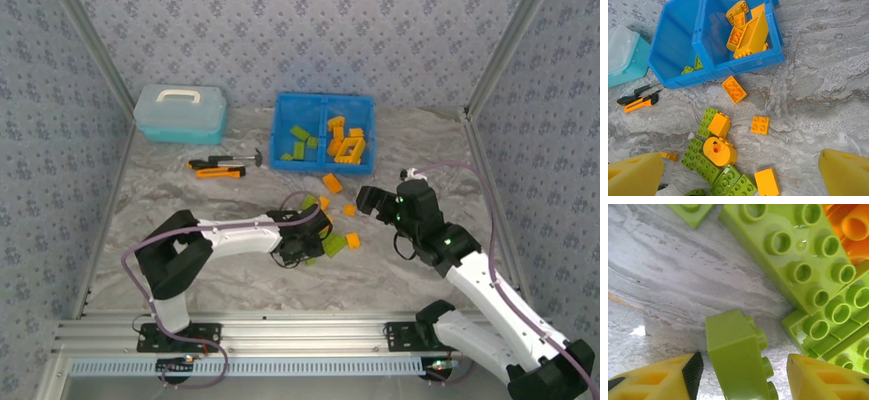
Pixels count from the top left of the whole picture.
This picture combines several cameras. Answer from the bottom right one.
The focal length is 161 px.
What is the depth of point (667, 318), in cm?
8.2
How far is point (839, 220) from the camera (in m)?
0.077
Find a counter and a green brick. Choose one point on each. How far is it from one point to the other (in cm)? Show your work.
Counter: pixel (669, 285), depth ≈ 7.7 cm
Green brick: pixel (734, 359), depth ≈ 6.2 cm
Gap in the image plane ≈ 4.4 cm
Depth gap = 7.7 - 6.2 = 1.5 cm
Straight-line distance = sqrt(gap in the image plane^2 + depth gap^2) = sqrt(4.4^2 + 1.5^2) = 4.6 cm
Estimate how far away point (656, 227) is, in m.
0.069
